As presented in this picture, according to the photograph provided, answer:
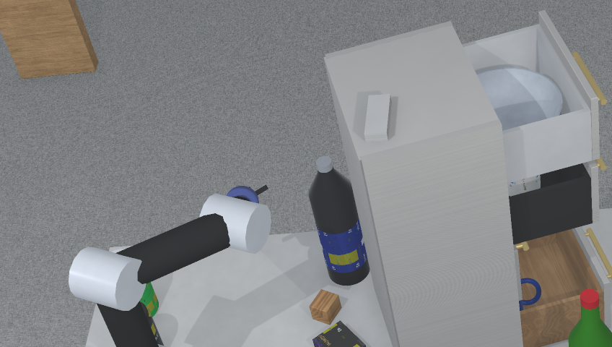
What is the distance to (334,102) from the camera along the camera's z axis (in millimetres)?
2119

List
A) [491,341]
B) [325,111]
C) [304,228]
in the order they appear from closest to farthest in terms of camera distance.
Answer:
[491,341], [304,228], [325,111]

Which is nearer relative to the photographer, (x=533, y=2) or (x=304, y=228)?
(x=304, y=228)

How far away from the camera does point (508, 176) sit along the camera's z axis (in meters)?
1.983

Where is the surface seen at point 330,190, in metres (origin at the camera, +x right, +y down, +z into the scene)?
(0.046, 0.033, 2.342)

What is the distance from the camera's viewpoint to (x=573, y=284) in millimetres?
2383

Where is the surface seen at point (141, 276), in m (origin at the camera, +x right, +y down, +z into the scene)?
(-0.279, 0.174, 2.061)

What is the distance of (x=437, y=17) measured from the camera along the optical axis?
14.034ft

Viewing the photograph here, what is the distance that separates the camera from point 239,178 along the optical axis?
3863mm

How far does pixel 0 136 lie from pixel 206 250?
7.602 feet

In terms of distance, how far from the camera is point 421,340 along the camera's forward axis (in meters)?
2.183

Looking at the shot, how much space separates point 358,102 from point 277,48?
93.21 inches

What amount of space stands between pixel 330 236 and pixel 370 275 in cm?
16.1

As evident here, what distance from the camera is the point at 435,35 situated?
2068 millimetres

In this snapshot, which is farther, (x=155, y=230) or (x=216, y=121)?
(x=216, y=121)

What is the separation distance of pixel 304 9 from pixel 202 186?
0.934 metres

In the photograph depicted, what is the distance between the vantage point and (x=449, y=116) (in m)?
1.913

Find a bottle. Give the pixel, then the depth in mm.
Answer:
[338,225], 2386 mm
